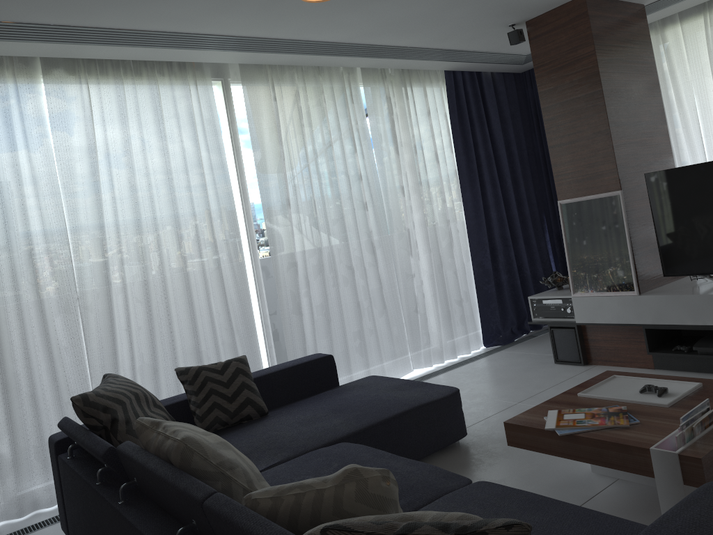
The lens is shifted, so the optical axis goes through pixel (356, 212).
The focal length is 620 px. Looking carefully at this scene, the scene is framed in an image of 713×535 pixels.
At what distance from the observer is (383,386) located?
142 inches

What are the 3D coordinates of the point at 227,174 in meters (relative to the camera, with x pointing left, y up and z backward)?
(0.91, 0.27, -4.32)

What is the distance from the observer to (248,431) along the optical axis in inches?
121

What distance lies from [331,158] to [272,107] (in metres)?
0.61

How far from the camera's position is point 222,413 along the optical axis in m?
3.20

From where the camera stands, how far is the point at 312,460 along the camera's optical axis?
2590 mm

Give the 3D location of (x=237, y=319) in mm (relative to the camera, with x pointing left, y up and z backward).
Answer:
(821, -738, -4254)

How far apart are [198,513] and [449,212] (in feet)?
13.7

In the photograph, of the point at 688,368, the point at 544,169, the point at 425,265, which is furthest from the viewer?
the point at 544,169

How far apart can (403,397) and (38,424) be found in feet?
6.68

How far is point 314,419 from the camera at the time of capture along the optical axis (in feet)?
10.2

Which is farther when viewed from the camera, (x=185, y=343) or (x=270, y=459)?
(x=185, y=343)

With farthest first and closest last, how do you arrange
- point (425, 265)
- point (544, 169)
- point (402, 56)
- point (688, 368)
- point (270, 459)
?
point (544, 169)
point (425, 265)
point (402, 56)
point (688, 368)
point (270, 459)

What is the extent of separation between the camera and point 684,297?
3.80 meters

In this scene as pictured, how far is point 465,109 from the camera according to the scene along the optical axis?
5.72m

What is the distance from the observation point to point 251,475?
6.65ft

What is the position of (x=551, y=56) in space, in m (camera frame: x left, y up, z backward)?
(-1.40, 1.12, -4.41)

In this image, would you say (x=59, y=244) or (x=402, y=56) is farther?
(x=402, y=56)

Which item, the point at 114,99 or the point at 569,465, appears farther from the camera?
the point at 114,99

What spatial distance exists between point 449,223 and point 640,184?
1658 millimetres

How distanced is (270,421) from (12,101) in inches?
93.1

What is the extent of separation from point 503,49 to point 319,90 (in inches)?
65.0

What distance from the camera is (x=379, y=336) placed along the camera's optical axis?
4899 millimetres
